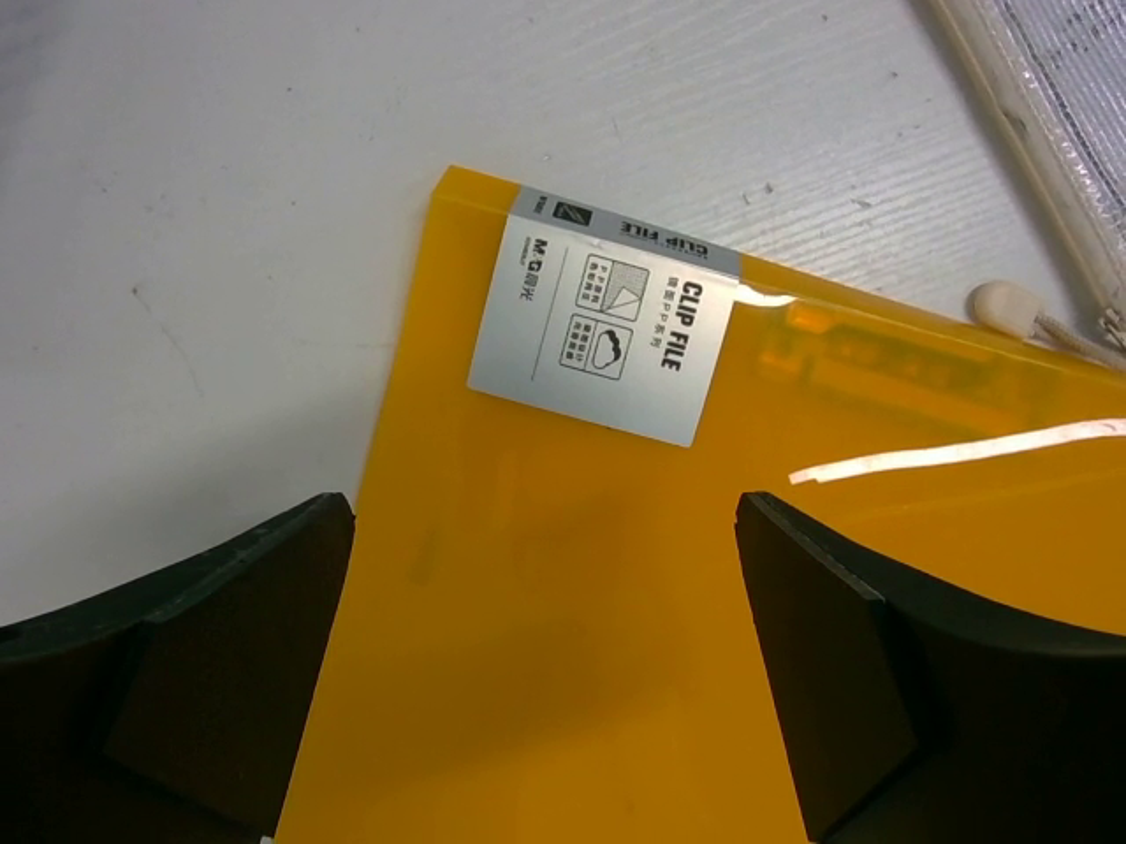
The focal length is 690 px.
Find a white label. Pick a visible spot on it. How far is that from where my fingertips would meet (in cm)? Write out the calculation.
Where the fingertips would meet: at (540, 506), depth ≈ 14.9 cm
White label: at (604, 329), depth ≈ 20.1 cm
Ahead = object depth - fingertip depth = 20.1 - 14.9 = 5.2 cm
Right of the fingertips ≈ 1.6 cm
Down from the fingertips ≈ -4.6 cm
Distance = √(ahead² + right² + down²) = √(5.2² + 1.6² + (-4.6)²) = 7.1 cm
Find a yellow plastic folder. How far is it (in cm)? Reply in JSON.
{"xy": [546, 676], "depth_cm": 22.4}
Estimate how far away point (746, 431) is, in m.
0.217
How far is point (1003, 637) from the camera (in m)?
0.069
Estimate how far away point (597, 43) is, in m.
0.209
